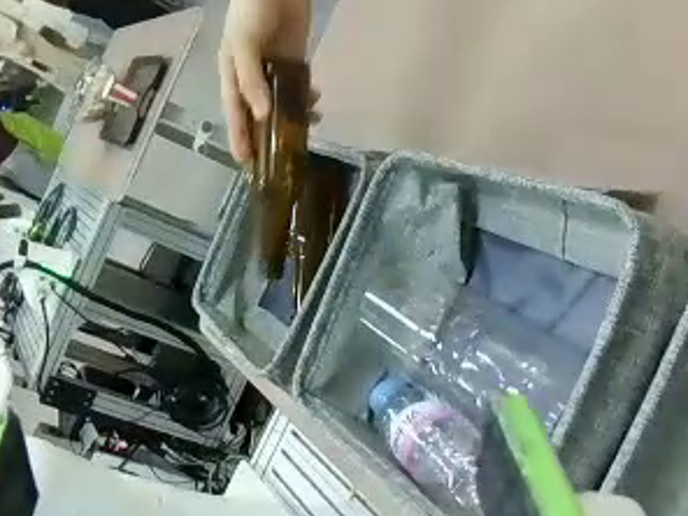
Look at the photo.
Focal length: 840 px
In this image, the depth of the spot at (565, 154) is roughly 0.650 meters.
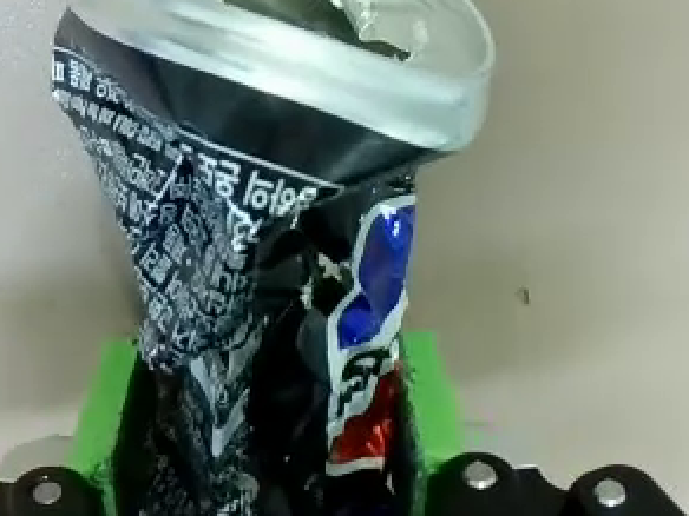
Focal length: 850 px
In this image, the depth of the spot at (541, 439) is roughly 0.192 meters.
